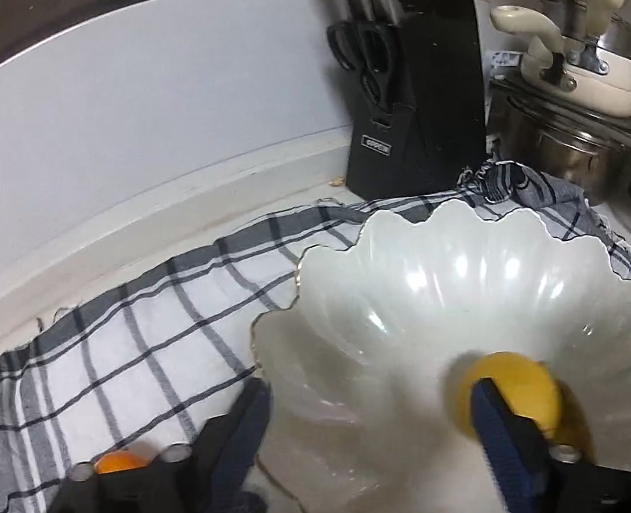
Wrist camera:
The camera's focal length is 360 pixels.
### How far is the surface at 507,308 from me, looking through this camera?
246 millimetres

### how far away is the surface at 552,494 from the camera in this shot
52 millimetres

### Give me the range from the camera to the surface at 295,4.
300 millimetres

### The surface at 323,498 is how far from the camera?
133 millimetres

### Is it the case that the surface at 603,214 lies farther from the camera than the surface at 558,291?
yes

